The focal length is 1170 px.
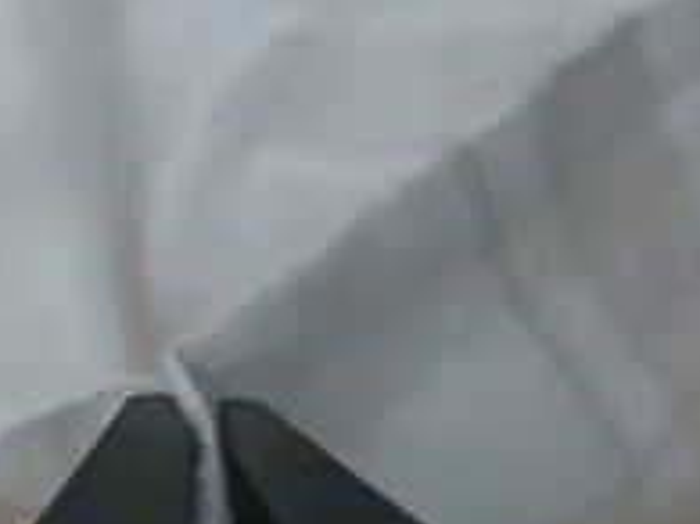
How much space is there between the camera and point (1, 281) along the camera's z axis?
1.163ft

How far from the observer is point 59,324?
0.343 metres

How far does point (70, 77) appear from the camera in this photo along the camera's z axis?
35.6 centimetres

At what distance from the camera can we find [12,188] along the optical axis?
357mm

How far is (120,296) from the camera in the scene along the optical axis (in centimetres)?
33.9
